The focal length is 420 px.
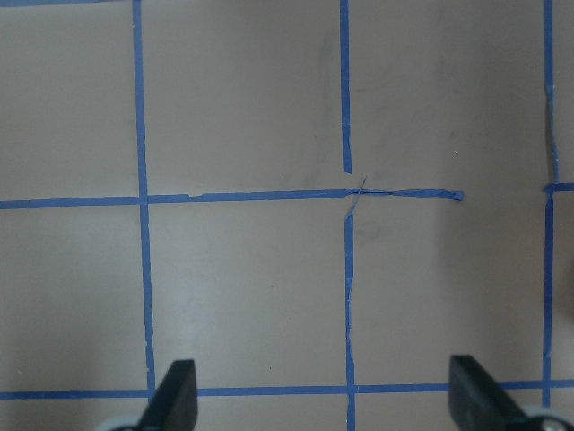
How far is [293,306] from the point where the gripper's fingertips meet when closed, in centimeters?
35.1

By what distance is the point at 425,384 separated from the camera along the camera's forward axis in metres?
0.51

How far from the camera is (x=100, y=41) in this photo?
491 mm

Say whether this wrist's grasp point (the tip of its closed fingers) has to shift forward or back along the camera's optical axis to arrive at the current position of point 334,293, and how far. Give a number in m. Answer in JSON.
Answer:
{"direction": "forward", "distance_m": 0.345}

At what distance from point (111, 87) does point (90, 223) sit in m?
0.16

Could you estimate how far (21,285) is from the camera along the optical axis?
0.51m

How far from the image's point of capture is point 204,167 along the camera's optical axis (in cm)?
49.8

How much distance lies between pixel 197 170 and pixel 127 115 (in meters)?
0.10

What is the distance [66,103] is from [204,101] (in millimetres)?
165

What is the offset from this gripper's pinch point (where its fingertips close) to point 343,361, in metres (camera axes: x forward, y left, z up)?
(0.350, -0.055, -0.121)

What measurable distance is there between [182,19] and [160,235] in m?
0.26

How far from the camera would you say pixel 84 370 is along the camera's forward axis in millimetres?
515

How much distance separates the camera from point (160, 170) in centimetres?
49.9

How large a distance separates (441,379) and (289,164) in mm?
321

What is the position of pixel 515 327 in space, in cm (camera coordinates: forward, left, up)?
(50.5, -27.4, -13.5)

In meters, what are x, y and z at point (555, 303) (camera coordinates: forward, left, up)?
(0.502, -0.322, -0.106)

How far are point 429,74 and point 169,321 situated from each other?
42.8 centimetres

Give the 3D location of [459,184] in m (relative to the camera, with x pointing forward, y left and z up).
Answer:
(0.495, -0.203, 0.037)

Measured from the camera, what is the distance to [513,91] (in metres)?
0.49

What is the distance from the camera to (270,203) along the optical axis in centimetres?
50.0

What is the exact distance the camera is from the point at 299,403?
0.51 meters

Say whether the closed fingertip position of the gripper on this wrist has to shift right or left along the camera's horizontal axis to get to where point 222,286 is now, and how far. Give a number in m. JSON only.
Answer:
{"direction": "left", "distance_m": 0.092}
